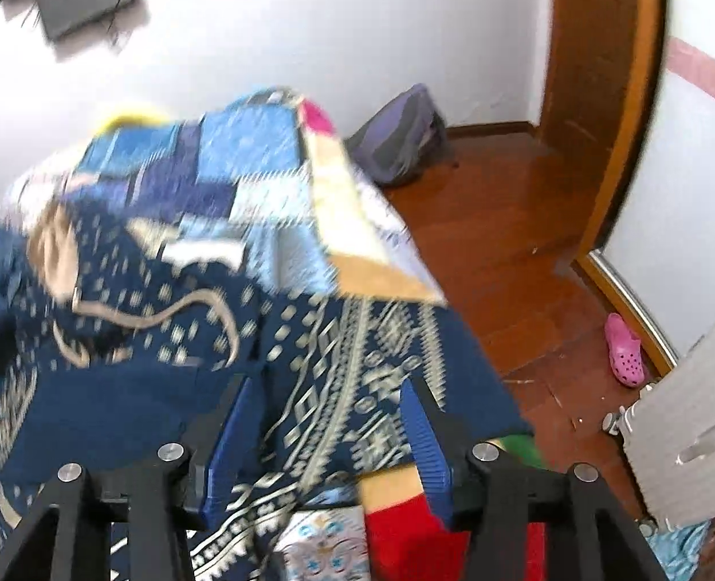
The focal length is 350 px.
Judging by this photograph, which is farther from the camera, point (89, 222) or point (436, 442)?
point (89, 222)

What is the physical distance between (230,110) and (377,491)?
2.432ft

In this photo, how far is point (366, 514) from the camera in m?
0.182

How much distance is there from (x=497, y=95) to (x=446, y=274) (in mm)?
1238

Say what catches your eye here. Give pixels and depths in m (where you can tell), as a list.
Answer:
- white crate [707, 411]
- grey bag [404, 138]: 1.272 m
- blue patchwork bedspread [249, 158]: 0.611 m
- pink shoe [624, 351]: 0.788 m

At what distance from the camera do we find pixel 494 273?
3.551 ft

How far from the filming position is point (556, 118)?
5.123 ft

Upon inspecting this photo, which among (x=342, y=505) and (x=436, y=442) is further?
(x=342, y=505)

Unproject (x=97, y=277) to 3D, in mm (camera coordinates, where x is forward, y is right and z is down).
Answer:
(304, -276, -15)

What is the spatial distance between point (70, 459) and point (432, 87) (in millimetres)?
1803

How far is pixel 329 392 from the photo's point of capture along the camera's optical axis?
24.5cm

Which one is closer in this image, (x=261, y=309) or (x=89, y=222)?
(x=261, y=309)

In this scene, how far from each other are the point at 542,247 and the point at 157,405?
1270 mm

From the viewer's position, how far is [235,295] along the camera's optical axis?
0.273 metres

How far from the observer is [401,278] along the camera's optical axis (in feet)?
1.232

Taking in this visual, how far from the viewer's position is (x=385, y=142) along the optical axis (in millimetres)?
1280

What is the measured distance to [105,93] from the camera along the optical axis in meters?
0.954

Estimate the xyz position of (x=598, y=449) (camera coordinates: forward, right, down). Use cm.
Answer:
(68.8, 63.2, 39.8)
